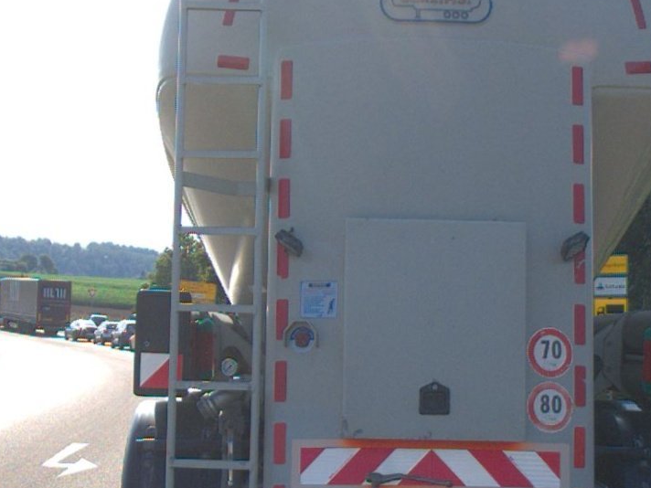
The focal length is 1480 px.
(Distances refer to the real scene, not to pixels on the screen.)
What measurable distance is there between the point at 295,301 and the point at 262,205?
79 cm

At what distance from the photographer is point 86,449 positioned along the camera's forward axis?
787 inches

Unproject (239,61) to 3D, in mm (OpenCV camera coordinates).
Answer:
(-363, -733, 6315)

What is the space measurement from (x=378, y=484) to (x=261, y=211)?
1.51 meters

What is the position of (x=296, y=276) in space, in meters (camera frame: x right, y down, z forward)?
(-0.12, 0.13, 6.02)

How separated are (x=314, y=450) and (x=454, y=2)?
1859mm

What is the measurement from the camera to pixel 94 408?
30.4m

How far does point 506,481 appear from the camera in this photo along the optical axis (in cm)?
580

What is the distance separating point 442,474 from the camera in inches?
229

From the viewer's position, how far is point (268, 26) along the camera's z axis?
6.20 metres

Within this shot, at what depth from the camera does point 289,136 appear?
6188 millimetres

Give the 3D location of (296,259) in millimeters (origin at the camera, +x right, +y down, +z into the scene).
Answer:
(-117, 63, 6049)

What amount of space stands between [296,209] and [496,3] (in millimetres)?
1177

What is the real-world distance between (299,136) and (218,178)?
77 centimetres

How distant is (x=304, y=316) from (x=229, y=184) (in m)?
1.16

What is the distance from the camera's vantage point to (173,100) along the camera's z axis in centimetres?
654

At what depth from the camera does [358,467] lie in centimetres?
581

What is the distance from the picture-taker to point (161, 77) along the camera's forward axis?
21.3 feet
